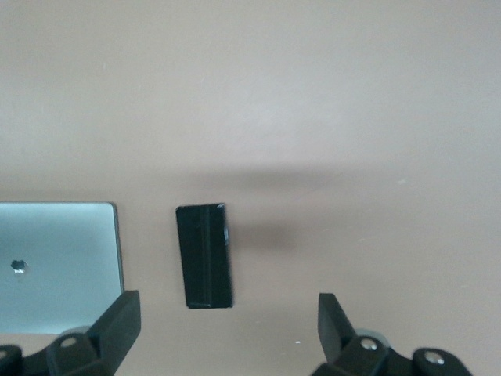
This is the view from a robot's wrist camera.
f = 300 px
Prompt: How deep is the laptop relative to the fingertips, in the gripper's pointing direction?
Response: Estimated 0.291 m.

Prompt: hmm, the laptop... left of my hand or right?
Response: I'm going with left.

